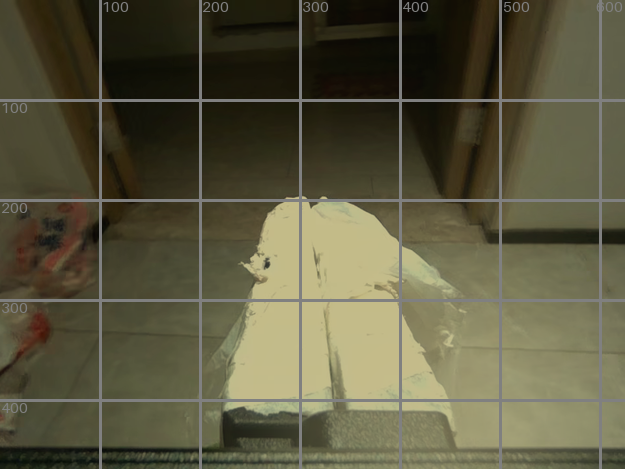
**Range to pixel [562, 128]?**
3.3 feet, roughly.

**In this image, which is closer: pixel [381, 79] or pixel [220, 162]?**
Pixel [220, 162] is closer.

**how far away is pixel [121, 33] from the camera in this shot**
Looks like 8.7 feet.

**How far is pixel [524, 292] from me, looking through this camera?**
That's 3.5 feet.

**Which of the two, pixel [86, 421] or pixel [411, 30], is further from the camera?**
I think pixel [411, 30].

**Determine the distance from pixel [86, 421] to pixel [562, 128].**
It's about 4.0 feet.

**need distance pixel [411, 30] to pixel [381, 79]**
My estimate is 1.3 feet.

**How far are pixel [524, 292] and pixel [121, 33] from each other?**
About 9.1 feet apart.

